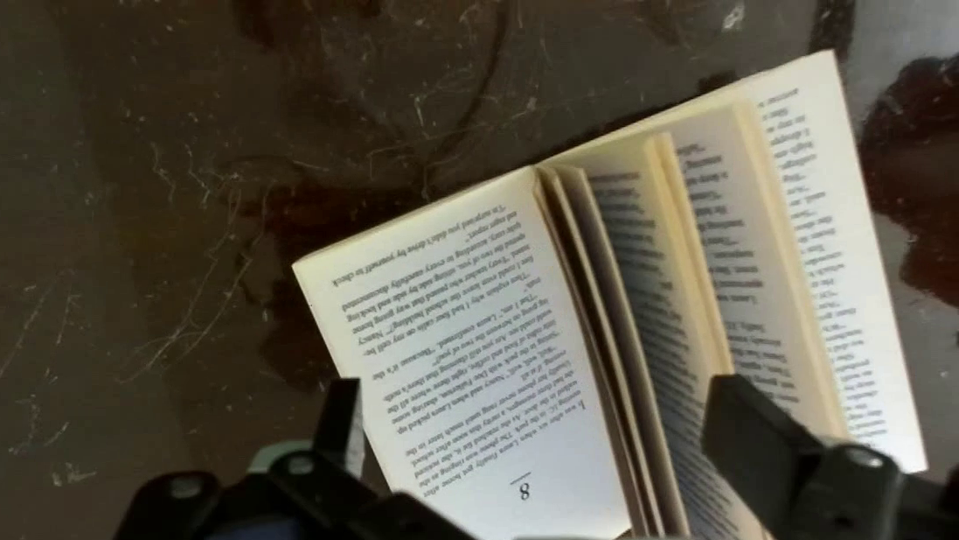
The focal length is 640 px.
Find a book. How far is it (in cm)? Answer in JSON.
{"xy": [524, 425], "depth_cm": 26.5}
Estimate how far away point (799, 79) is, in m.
0.208
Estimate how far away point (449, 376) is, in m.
0.248
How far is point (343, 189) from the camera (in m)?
0.270
